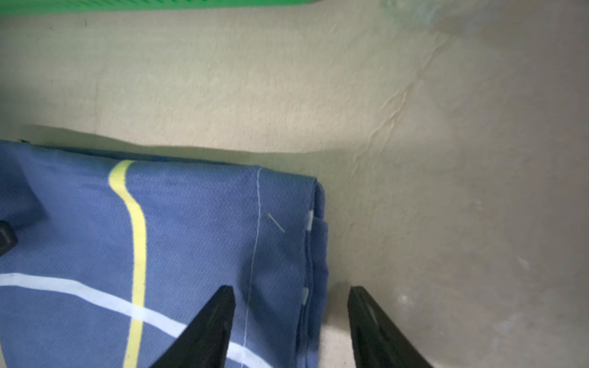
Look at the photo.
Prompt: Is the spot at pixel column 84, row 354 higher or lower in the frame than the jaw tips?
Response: lower

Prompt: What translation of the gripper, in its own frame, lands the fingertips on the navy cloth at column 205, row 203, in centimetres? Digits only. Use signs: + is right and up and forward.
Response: [-4.2, 3.5, 2.2]

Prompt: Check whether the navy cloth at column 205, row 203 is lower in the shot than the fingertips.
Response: no

